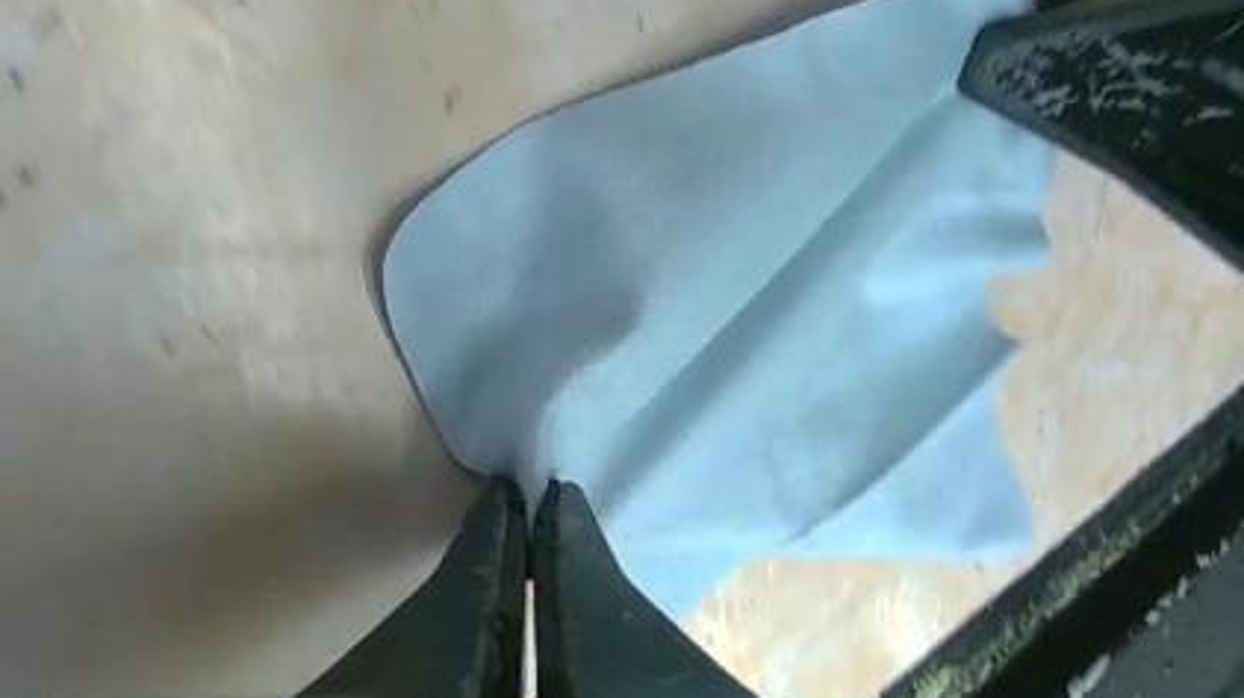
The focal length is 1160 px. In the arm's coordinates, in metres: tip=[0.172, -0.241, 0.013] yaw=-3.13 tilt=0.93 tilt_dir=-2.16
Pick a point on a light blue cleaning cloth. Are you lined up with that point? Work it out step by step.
Light blue cleaning cloth: pixel (694, 301)
Spot straight below the gripper: (509, 502)
Offset right in the picture ≈ 0.028 m
Offset up in the picture ≈ 0.026 m
Picture right, in the arm's axes = (cos(yaw), sin(yaw)) = (cos(-3.13), sin(-3.13)) = (-1.000, -0.012)
Picture up, in the arm's axes = (-sin(yaw), cos(yaw)) = (0.012, -1.000)
Move = offset right × picture right + offset up × picture up = 0.028 × (-1.000, -0.012) + 0.026 × (0.012, -1.000) = (-0.028, -0.026) m
Target = tip + move = (0.172, -0.241) + (-0.028, -0.026) = (0.144, -0.267) m
Length of the move = √((-0.028)² + (-0.026)²) = 0.038 m
Lined up (within 0.02 m)? 0.038 ≥ 0.02, so no
